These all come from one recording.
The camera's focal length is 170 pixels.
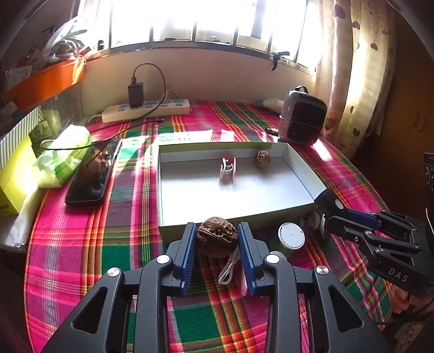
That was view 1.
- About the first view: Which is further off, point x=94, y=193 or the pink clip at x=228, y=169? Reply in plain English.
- Of the pair point x=94, y=193 and the pink clip at x=228, y=169, the one farther out is the pink clip at x=228, y=169.
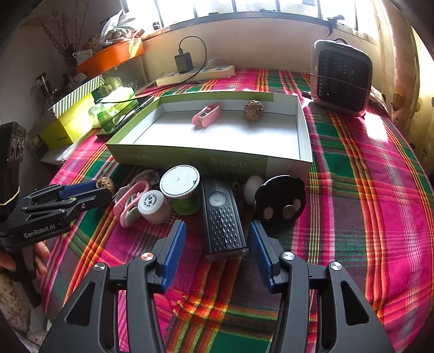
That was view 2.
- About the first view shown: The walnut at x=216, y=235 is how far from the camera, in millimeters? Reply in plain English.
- The walnut at x=216, y=235 has a depth from the camera of 105 mm.
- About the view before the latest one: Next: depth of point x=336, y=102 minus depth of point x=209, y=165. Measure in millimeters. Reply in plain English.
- Relative to point x=209, y=165, point x=336, y=102 is further back by 134 mm.
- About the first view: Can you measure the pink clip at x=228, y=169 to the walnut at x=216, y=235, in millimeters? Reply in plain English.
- distance from the pink clip at x=228, y=169 to the walnut at x=216, y=235 is roughly 166 mm
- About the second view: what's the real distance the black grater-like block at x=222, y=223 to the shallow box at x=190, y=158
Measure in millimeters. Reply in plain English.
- Taking depth into account, the black grater-like block at x=222, y=223 and the shallow box at x=190, y=158 are 73 mm apart.
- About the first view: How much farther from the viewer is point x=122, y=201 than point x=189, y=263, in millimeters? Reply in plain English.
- Taking point x=189, y=263 as the reference, point x=122, y=201 is farther away by 123 mm.
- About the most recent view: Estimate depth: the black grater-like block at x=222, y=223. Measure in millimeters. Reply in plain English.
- The black grater-like block at x=222, y=223 lies at roughly 112 mm from the camera.
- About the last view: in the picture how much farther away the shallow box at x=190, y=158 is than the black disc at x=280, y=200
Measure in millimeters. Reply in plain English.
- Depth-wise, the shallow box at x=190, y=158 exceeds the black disc at x=280, y=200 by 38 mm.
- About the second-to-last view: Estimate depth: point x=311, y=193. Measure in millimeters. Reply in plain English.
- Point x=311, y=193 lies at roughly 253 mm from the camera.
